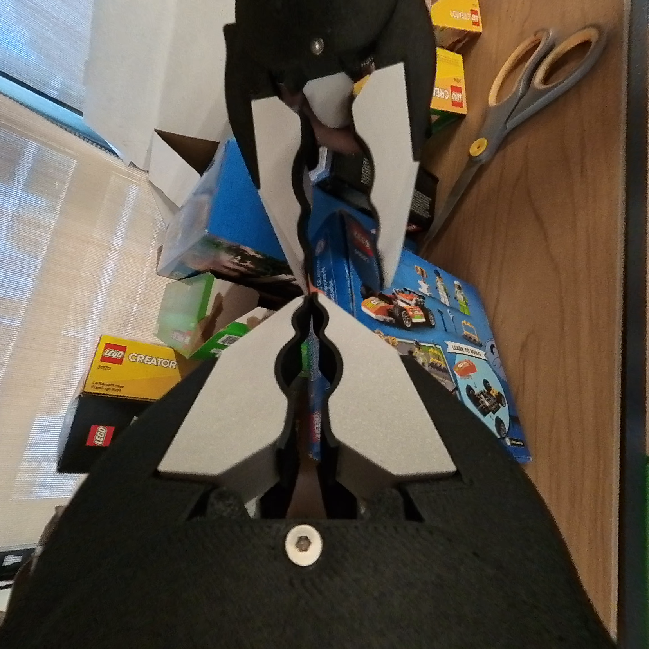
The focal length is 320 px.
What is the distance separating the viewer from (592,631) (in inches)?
1.80

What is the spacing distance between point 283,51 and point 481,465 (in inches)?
7.02

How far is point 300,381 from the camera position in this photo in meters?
0.224

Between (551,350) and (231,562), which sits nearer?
(231,562)

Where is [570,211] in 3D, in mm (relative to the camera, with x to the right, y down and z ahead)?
(184, -85, 244)

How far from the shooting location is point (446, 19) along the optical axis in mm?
320

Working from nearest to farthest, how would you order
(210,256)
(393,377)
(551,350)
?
(393,377)
(551,350)
(210,256)

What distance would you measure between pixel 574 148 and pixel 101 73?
1.921 ft

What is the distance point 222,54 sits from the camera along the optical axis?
1.357 feet

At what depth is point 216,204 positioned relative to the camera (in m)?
0.228

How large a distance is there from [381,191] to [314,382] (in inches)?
3.85

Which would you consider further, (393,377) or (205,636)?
(393,377)

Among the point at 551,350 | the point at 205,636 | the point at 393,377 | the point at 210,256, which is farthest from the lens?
the point at 210,256

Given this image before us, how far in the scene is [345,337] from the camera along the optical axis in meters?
0.105

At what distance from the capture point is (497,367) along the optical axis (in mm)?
236

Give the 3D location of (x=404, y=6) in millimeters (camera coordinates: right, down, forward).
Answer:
(33, -132, 133)

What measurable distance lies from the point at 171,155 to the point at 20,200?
0.271m

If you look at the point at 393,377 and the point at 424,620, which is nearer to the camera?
the point at 424,620

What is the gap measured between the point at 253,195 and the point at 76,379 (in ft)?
1.695

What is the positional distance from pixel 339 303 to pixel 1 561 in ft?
2.167

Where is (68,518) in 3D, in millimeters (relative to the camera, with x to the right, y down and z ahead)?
(-47, 35, 56)

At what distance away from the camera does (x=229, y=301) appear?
319mm

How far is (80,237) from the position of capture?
21.87 inches
